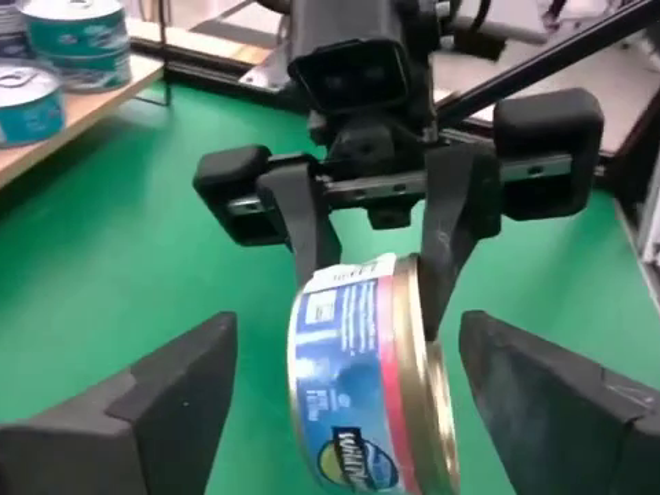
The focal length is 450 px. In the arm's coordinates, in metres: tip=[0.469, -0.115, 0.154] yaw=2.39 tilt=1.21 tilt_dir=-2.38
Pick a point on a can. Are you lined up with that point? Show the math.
Can: pixel (369, 378)
Going straight down, the gripper lands at: (325, 402)
Offset right in the picture ≈ 0.011 m
Offset up in the picture ≈ 0.002 m
Picture right, in the arm's axes = (cos(yaw), sin(yaw)) = (cos(2.39), sin(2.39)) = (-0.731, 0.683)
Picture up, in the arm's axes = (-sin(yaw), cos(yaw)) = (-0.683, -0.731)
Move = offset right × picture right + offset up × picture up = 0.011 × (-0.731, 0.683) + 0.002 × (-0.683, -0.731) = (-0.009, 0.006) m
Goal = tip + move = (0.469, -0.115) + (-0.009, 0.006) = (0.460, -0.109) m
Length of the move = √((-0.009)² + 0.006²) = 0.011 m
Lined up (within 0.02 m)? 0.011 < 0.02, so yes
